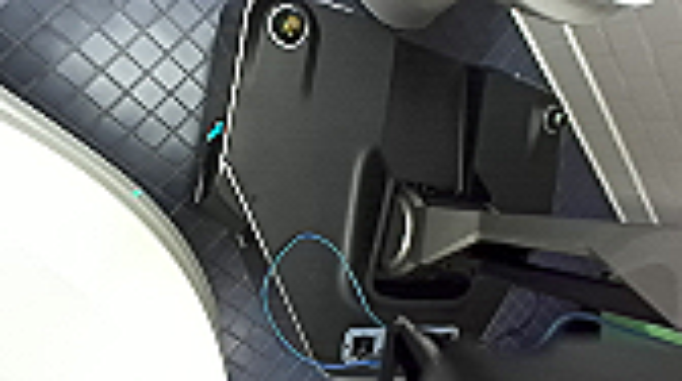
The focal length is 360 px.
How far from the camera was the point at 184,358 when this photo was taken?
1.104 ft

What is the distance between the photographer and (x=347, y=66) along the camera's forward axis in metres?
0.520

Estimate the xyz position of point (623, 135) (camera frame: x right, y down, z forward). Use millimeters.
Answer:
(907, -205, 1141)

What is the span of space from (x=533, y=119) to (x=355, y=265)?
17.56 inches

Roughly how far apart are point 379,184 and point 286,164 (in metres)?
0.132

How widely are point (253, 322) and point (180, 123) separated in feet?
1.514

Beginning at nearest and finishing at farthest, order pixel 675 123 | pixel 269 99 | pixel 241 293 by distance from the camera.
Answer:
pixel 269 99, pixel 241 293, pixel 675 123

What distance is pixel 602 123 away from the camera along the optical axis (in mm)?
1170

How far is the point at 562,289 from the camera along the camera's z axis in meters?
0.341

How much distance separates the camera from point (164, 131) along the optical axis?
0.697 m

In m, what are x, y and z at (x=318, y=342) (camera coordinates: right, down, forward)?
(-0.025, 0.202, 0.516)

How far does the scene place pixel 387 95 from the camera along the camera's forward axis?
1.800ft

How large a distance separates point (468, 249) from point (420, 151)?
0.218 metres

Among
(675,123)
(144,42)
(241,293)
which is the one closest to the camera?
(144,42)

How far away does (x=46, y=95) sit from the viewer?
61.8cm

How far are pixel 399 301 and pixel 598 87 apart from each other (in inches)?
41.43

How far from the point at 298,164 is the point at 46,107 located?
476mm

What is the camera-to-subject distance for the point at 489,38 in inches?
37.28

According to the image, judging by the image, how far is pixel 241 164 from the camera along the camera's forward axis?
0.463 m

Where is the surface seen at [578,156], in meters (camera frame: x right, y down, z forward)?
(0.785, -0.144, 1.172)

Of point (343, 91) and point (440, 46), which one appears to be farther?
point (440, 46)

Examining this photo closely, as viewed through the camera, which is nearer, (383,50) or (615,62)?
(383,50)

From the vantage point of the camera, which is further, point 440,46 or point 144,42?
point 440,46
